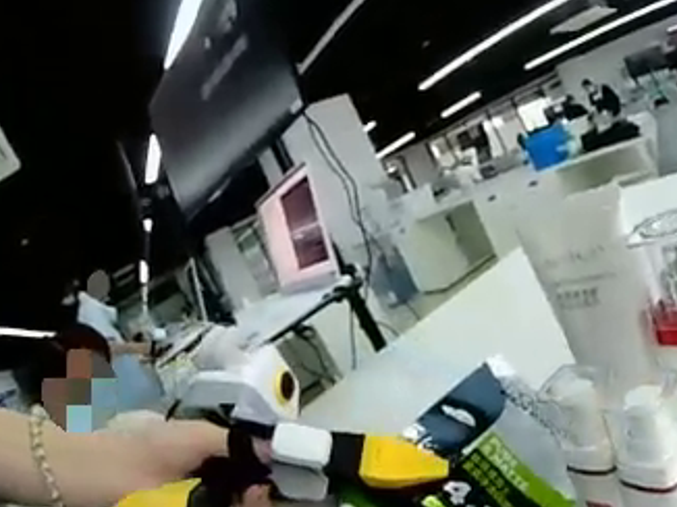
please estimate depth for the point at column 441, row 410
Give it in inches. Approximately 10.2in.
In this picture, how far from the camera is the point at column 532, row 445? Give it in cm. Approximately 23.2cm.
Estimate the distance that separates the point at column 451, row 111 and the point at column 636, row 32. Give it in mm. About 2700mm.
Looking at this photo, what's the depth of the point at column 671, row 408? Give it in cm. About 11.3cm from the camera.
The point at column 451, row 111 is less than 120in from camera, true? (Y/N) N
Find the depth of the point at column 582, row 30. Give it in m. I'd say 4.508m.
